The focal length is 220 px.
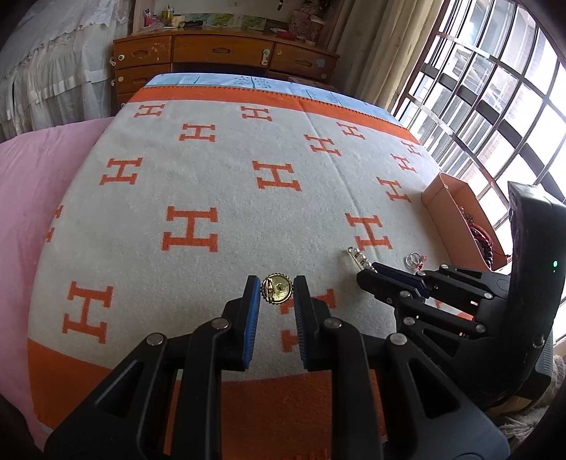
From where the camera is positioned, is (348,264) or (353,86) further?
(353,86)

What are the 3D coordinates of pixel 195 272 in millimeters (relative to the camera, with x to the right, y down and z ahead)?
(-60, 38, 150)

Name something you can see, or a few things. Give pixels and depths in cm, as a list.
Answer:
- blanket [219,170]: 21.8 cm
- round gold brooch [276,288]: 12.5 cm

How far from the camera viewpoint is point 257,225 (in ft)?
0.615

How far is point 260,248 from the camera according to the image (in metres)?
0.174

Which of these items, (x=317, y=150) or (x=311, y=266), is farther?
(x=317, y=150)

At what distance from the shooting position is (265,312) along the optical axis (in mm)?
145

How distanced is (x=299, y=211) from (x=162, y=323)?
154 mm

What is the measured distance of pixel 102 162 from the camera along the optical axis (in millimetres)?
188

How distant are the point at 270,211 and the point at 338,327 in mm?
139

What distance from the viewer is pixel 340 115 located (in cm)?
39.5

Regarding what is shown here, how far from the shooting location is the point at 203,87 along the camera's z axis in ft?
1.147

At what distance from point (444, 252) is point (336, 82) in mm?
1078

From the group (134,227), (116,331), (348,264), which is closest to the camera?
(116,331)

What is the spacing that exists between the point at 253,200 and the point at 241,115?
0.173 metres

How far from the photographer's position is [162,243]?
0.155m

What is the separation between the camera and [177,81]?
1.180 ft

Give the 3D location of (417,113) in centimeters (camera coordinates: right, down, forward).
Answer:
(63.8, -49.1, 74.1)
